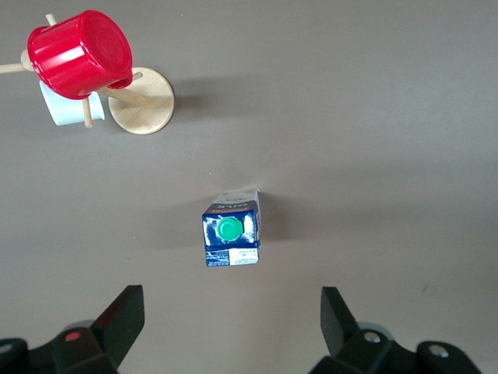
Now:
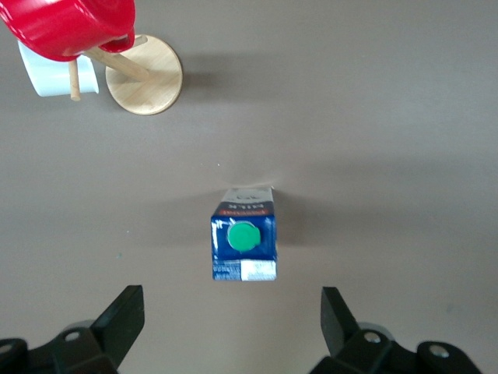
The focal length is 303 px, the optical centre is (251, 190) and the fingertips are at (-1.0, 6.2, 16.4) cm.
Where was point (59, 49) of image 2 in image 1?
[76, 91]
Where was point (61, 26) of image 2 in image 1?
[78, 75]
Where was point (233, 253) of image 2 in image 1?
[221, 243]
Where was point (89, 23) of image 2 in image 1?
[98, 72]
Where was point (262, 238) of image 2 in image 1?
[245, 229]
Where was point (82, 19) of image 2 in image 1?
[93, 69]
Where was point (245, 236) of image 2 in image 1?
[231, 229]
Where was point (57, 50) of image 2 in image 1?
[75, 91]
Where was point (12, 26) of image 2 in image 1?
[43, 76]
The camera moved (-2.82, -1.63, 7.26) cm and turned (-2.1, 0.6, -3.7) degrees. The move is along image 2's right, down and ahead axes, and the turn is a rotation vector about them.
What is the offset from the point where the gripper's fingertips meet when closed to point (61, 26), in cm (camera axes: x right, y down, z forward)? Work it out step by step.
Match in image 1: (78, 75)
Lens distortion: small
With the camera's turn undone = (78, 75) rotated by (2.1, -0.6, 3.7) degrees = (79, 50)
Disparity in y = 50 − 26 = 24 px
Pixels from centre = 50 − 190 = -140 px
Depth = (focal length × move down − pixels from centre × move ahead) / disparity = (303 × (-1.63) − (-140) × 7.26) / 24 = (-493.89 − (-1016.4)) / 24 = 522.51 / 24 = 21.8 cm
Right of the camera ≈ -13.8 cm
Down from the camera ≈ -11.9 cm
Offset = (right, down, depth) − fingertips = (-13.8, -11.9, 21.8) − (-1.0, 6.2, 16.4) = (-12.8, -18.1, 5.4) cm
Between the fingers? no
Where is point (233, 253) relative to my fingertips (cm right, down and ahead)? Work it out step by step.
Match in image 1: (221, 243)
Lens distortion: small
With the camera's turn undone = (221, 243) rotated by (2.1, -0.6, 3.7) degrees = (215, 230)
Disparity in y = 230 − 253 = -23 px
Pixels from centre = 230 − 190 = 40 px
Depth = (focal length × move down − pixels from centre × move ahead) / disparity = (303 × (-1.63) − 40 × 7.26) / (-23) = (-493.89 − 290.4) / (-23) = -784.29 / (-23) = 34.1 cm
Right of the camera = (x − centre x) × depth / focal length = (233 − 251) × 34.1 / 303 = -2.0 cm
Down from the camera = (y − centre y) × depth / focal length = (253 − 190) × 34.1 / 303 = 7.1 cm
Offset = (right, down, depth) − fingertips = (-2.0, 7.1, 34.1) − (-1.0, 6.2, 16.4) = (-1.0, 0.9, 17.7) cm
Between the fingers? no
